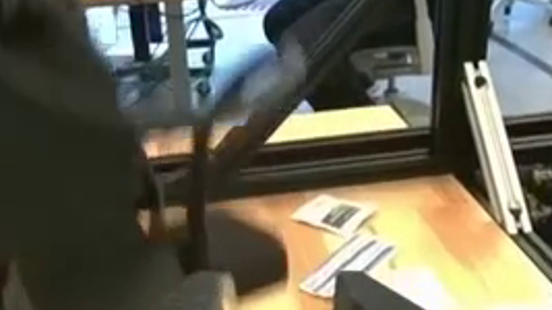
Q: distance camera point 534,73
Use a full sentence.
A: The photo places point 534,73 at a depth of 320.8 centimeters.
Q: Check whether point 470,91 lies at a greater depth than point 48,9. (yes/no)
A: yes
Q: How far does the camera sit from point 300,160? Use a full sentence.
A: Point 300,160 appears at a camera distance of 67.6 centimeters.
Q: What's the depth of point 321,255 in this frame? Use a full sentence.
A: Measured from the camera, point 321,255 is 54.5 centimeters away.
